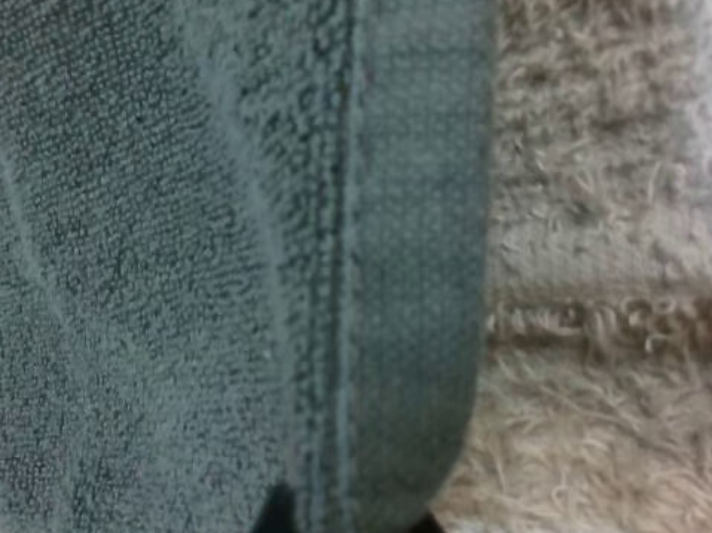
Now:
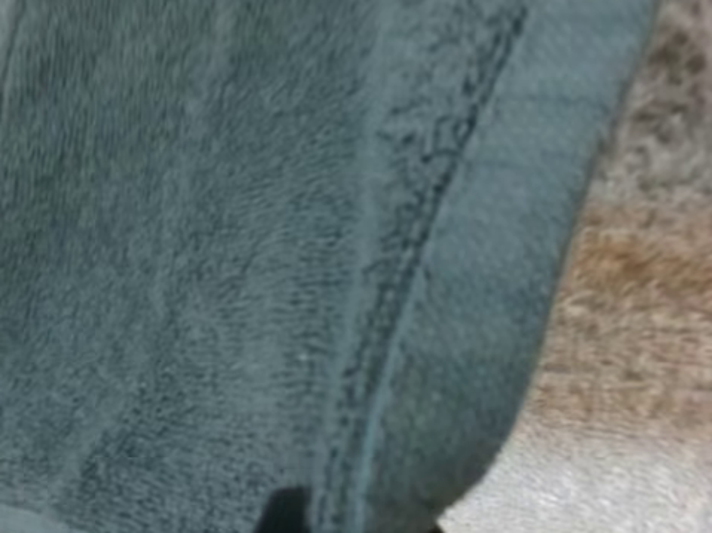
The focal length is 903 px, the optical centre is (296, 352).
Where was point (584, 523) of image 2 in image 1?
out of view
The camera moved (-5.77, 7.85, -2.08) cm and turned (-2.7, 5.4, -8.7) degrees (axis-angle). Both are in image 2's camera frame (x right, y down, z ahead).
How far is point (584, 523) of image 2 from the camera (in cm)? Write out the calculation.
Same point in image 1: out of view, so can't triangulate
Estimated depth ≈ 19.7 cm
